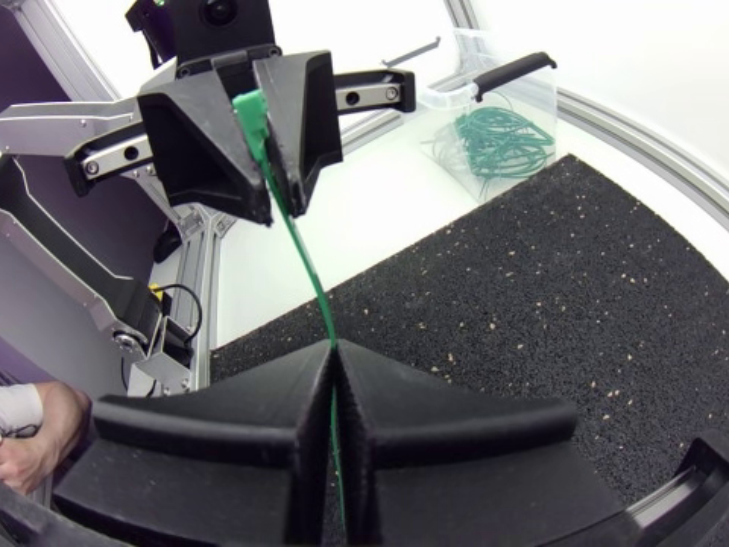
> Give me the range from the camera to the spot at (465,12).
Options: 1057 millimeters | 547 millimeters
547 millimeters
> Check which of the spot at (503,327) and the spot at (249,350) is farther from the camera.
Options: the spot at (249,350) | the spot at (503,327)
the spot at (249,350)
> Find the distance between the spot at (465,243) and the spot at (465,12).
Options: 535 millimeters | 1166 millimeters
535 millimeters
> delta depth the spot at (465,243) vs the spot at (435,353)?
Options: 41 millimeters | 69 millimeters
69 millimeters
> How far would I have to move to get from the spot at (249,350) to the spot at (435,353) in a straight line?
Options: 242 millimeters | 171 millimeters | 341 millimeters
242 millimeters
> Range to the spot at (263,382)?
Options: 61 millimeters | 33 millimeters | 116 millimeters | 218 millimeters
61 millimeters
